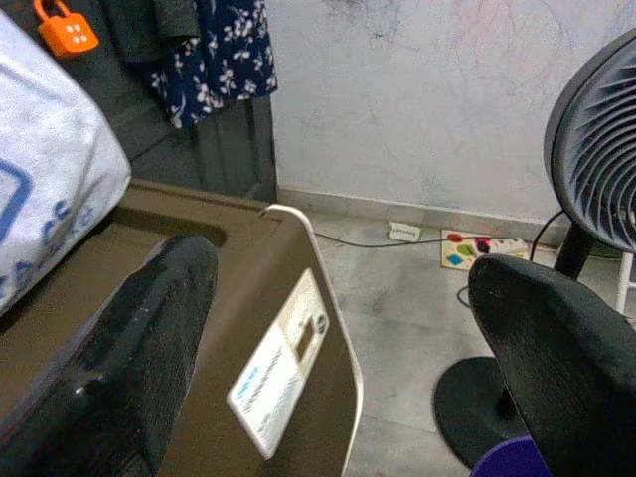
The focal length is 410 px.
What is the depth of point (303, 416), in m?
0.25
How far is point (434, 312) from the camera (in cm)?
109.7
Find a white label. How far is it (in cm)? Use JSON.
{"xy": [263, 397], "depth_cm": 21.4}
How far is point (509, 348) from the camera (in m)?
0.09
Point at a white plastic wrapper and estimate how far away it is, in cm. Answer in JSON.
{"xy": [65, 169], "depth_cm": 22.3}
